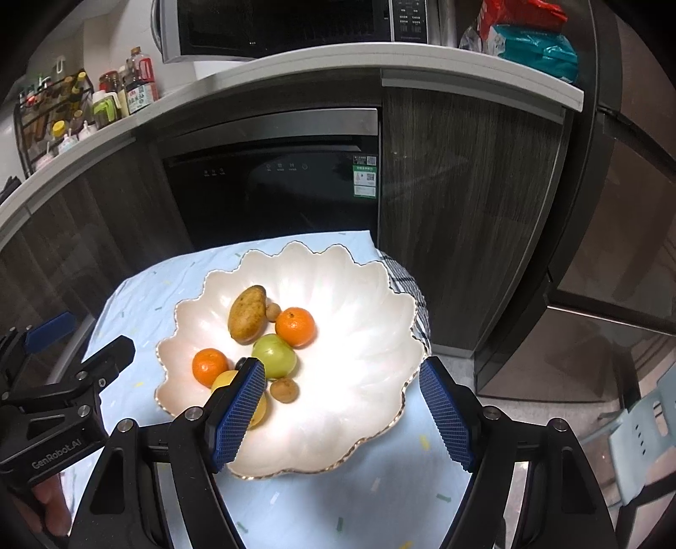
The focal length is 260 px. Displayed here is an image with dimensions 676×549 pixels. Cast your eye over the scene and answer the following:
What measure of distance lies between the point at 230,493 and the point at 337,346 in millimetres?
209

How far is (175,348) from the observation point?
252 mm

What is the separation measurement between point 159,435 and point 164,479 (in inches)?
9.66

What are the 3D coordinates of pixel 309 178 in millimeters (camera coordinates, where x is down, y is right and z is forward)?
(-224, -65, 481)

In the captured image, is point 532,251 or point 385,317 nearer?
point 385,317

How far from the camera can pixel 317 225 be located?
1.844 feet

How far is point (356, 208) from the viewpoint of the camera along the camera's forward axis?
19.75 inches

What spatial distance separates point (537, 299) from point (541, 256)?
85 millimetres

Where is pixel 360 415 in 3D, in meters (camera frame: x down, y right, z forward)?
(0.116, 0.017, 0.223)

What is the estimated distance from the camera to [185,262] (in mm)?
443

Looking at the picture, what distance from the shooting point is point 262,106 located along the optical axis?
382 millimetres

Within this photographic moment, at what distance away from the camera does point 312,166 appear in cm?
45.9

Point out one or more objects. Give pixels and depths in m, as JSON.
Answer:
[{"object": "small brown round longan-like fruit", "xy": [284, 389], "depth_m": 0.244}, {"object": "black-and-white checked cloth", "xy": [408, 281], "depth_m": 0.379}]

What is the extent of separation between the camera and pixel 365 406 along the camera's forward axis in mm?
231

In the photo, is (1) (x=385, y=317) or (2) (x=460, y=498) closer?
(2) (x=460, y=498)

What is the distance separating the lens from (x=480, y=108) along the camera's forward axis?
0.289 meters

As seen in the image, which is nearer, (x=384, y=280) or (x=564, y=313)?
(x=384, y=280)

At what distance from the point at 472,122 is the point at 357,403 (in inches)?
16.99
